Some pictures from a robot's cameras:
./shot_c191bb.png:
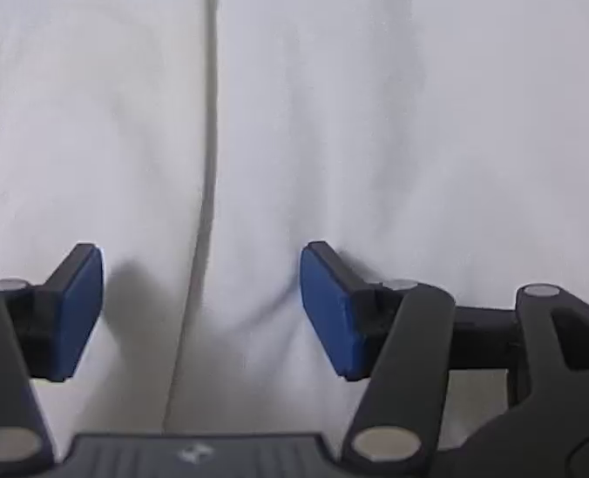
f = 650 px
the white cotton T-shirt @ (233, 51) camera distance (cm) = 21
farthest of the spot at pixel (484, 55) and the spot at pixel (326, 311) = spot at pixel (484, 55)
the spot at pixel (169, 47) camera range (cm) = 22
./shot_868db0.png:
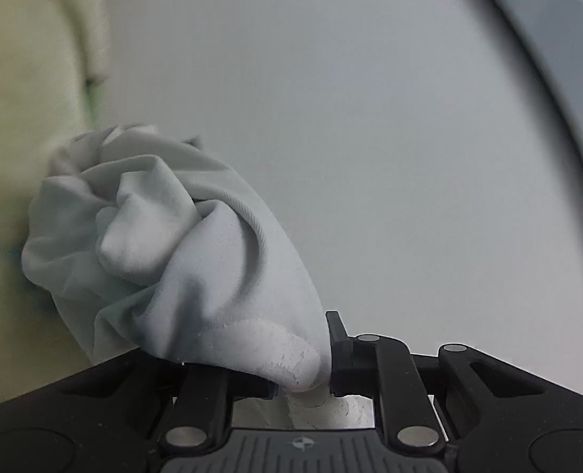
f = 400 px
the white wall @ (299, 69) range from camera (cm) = 53
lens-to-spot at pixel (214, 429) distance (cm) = 6
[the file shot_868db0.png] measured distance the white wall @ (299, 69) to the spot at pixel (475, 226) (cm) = 33
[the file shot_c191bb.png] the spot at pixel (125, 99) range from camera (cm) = 21
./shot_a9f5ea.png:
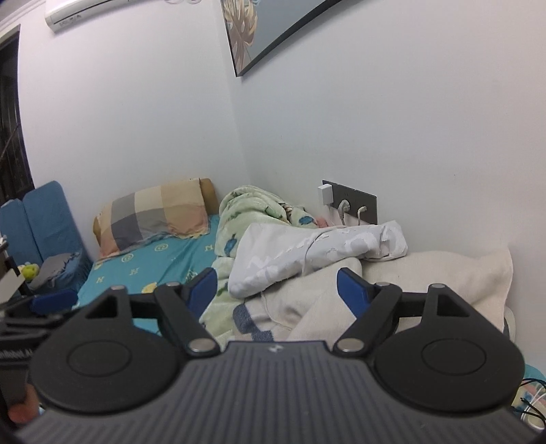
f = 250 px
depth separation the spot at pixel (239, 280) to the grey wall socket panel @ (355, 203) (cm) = 27
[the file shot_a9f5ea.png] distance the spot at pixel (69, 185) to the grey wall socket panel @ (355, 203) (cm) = 175
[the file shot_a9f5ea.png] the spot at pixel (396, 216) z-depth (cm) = 59
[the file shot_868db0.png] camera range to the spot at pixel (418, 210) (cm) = 48
